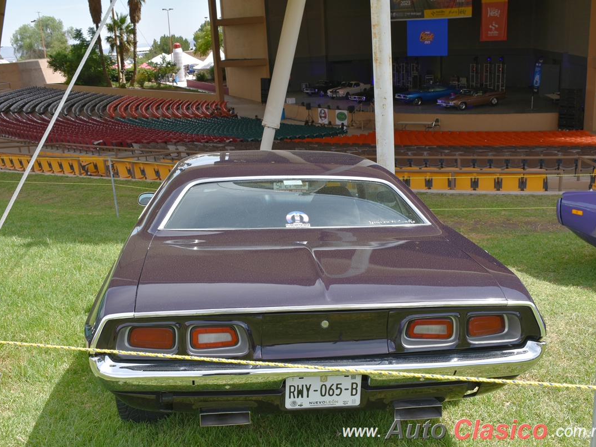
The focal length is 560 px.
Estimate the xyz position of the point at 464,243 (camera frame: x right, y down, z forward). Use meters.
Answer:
(1.01, 0.12, 3.41)

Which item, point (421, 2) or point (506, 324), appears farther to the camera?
point (421, 2)

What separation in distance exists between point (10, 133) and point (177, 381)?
32955 millimetres

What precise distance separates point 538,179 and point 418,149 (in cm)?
574

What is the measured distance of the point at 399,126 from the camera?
1406 inches

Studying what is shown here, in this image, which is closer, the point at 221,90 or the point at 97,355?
the point at 97,355

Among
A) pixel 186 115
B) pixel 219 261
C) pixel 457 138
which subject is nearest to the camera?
pixel 219 261

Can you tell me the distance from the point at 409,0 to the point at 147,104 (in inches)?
866

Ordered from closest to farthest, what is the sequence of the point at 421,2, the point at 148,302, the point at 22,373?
the point at 148,302 → the point at 22,373 → the point at 421,2

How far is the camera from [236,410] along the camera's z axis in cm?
262

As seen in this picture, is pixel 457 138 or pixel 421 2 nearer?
pixel 457 138

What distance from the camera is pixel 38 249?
6.73 m

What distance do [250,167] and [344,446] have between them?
6.42 ft

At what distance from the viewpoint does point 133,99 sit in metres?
47.3

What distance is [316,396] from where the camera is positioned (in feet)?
8.55

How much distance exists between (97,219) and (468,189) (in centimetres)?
999

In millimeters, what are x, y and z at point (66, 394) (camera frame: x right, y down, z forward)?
(-1465, 1082, 3490)

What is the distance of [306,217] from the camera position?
11.9 ft

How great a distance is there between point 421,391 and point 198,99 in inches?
1883

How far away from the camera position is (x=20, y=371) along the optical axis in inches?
146

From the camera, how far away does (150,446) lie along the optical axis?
295 centimetres

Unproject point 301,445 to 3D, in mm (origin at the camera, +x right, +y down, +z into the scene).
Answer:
(16, 1188, 2994)

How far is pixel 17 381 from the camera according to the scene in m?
3.62
